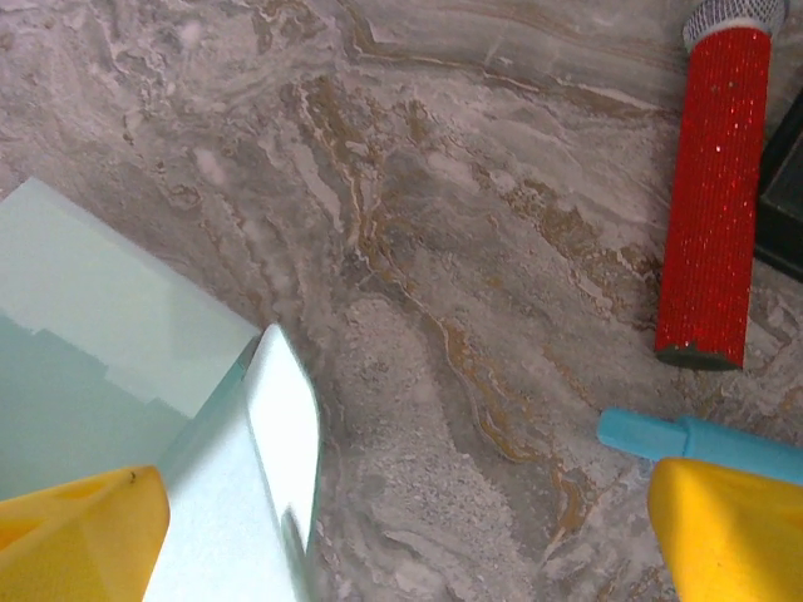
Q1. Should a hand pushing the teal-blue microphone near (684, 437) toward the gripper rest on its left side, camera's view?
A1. no

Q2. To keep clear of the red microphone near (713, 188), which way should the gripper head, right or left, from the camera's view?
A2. left

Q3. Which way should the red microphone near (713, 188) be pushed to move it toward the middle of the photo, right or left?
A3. left

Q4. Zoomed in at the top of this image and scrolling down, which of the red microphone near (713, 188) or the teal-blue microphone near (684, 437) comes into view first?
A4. the red microphone

